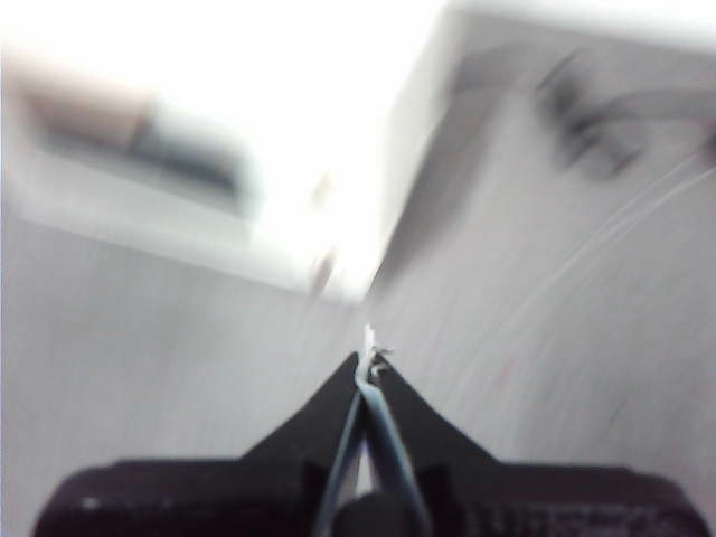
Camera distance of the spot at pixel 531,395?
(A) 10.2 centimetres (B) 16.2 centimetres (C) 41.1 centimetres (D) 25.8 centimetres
C
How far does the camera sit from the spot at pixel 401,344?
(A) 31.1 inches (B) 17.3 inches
B
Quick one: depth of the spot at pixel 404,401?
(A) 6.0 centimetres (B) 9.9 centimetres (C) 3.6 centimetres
B
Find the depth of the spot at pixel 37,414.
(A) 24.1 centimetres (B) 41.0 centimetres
B
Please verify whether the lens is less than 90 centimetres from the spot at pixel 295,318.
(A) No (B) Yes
B
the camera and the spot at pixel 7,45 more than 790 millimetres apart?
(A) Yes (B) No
B
